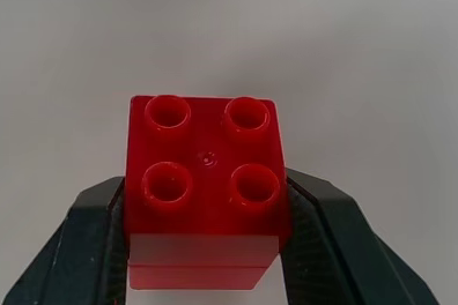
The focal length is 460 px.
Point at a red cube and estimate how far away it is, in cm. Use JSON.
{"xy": [207, 224], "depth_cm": 8.1}
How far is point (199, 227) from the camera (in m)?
0.08
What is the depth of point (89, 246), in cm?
6.8
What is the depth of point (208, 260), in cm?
9.3
